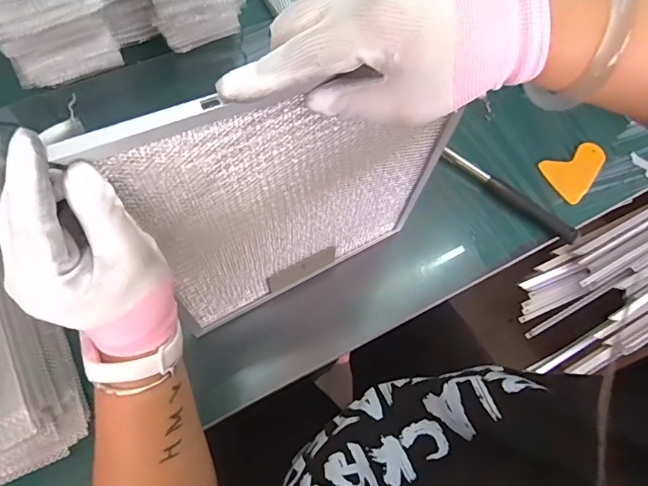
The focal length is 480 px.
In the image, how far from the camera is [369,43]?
22.7 cm

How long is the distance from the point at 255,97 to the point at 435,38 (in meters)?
0.09

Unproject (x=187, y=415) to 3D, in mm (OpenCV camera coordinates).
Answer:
(-101, 127, 352)

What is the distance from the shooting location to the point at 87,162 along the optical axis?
0.24m

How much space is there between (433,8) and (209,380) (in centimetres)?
65.8

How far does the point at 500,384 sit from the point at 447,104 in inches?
6.90

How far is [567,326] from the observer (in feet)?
3.79

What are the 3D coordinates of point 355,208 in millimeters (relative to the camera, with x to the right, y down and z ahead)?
(33, -36, 494)

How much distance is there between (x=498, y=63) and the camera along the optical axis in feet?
0.79

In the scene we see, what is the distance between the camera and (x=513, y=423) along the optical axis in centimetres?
28.4

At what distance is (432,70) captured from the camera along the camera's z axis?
233mm

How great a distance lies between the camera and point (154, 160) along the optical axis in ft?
0.90

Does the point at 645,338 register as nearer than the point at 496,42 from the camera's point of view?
No

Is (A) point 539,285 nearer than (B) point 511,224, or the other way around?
(B) point 511,224

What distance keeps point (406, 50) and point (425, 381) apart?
227mm

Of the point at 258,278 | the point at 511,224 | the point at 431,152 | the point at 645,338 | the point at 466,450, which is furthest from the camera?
the point at 645,338

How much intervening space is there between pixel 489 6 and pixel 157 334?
0.27 metres

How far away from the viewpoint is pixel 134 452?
0.33 m

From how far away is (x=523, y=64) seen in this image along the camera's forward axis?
24.2 centimetres

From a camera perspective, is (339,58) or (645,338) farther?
(645,338)

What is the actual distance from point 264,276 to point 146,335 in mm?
223

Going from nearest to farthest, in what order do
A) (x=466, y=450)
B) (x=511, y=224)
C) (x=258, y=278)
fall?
(x=466, y=450)
(x=258, y=278)
(x=511, y=224)

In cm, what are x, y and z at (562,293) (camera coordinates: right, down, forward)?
(39.1, 8.2, 77.7)
